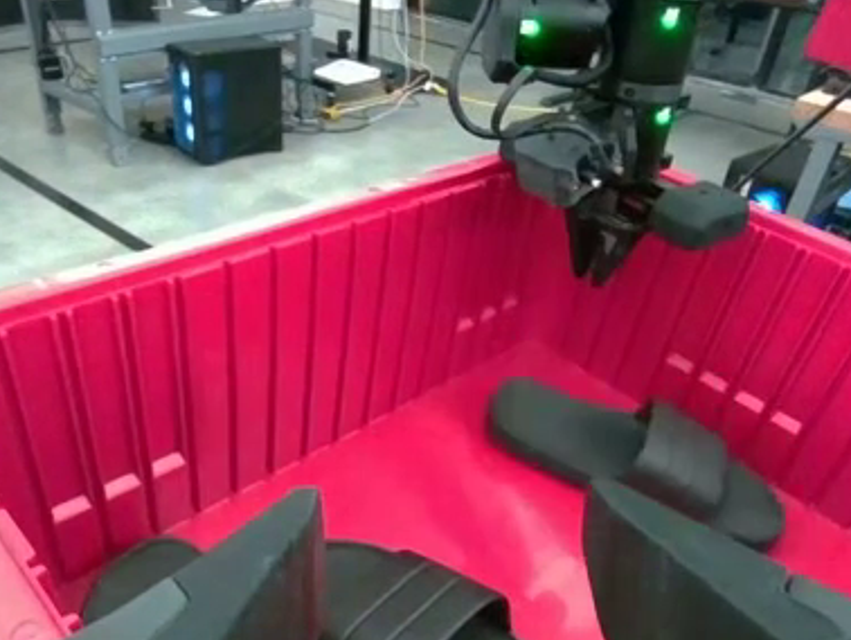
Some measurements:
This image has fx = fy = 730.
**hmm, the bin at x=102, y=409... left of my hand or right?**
left

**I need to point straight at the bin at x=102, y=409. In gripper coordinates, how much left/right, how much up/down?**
6.8 in left, 3.6 in down

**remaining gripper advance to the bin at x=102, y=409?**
11.0 in

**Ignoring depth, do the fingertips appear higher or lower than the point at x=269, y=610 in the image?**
higher

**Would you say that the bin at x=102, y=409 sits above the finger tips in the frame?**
yes

